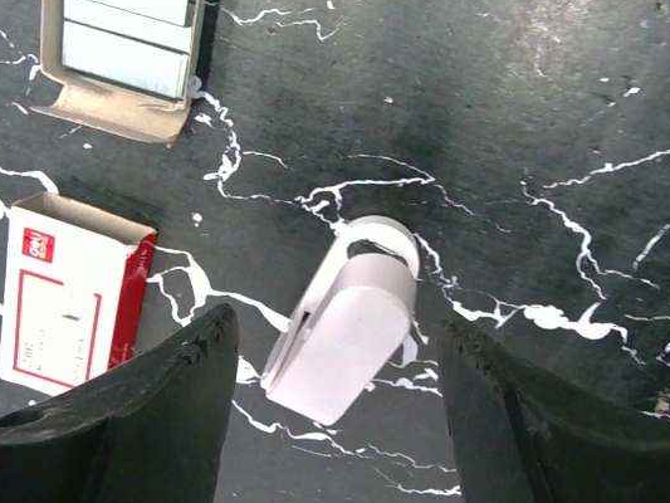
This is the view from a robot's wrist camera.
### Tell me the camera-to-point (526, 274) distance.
It's about 7 inches away.

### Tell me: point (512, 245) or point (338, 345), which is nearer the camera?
point (338, 345)

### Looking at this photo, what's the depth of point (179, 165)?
Close to 7 inches.

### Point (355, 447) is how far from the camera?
8 inches.

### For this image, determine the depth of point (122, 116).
It's roughly 6 inches from the lens.

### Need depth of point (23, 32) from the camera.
Approximately 6 inches.

